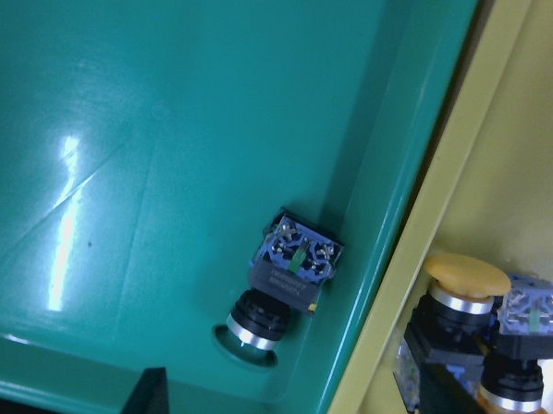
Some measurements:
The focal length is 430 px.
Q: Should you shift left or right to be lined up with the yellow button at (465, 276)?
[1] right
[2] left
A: [1]
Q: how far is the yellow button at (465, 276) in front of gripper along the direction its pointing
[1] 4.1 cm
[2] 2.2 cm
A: [1]
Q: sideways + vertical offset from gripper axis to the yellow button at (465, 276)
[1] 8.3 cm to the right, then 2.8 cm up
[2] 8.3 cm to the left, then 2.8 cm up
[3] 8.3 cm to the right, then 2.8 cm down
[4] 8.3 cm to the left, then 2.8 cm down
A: [1]
